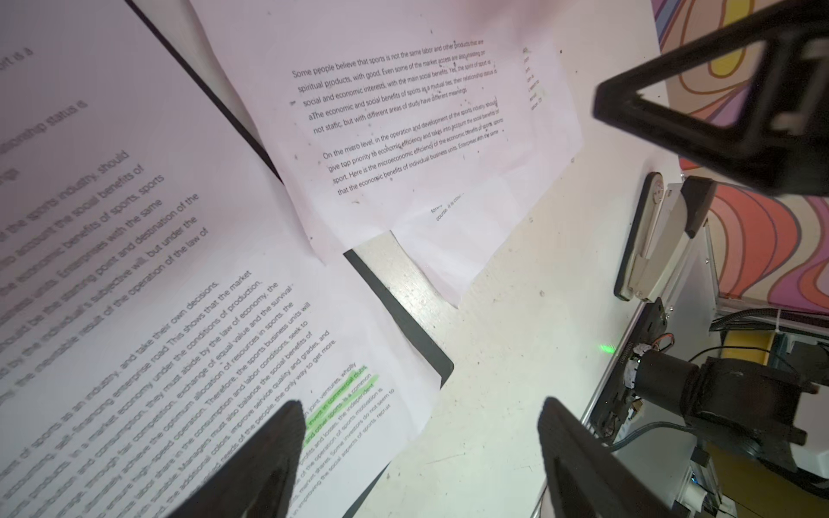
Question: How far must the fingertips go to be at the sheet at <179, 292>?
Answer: 119 mm

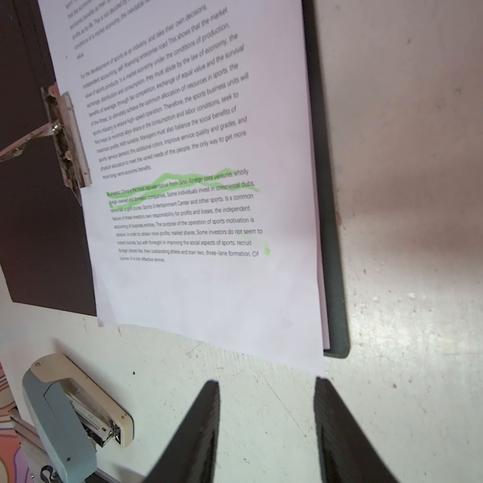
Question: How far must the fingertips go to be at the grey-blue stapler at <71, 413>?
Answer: 323 mm

